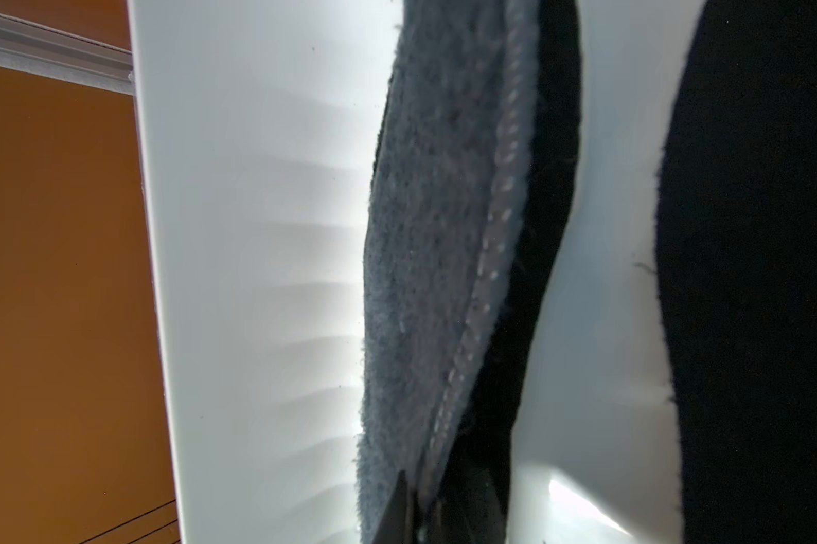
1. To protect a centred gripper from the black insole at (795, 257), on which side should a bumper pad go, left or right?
right
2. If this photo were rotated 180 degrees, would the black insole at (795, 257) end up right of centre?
no
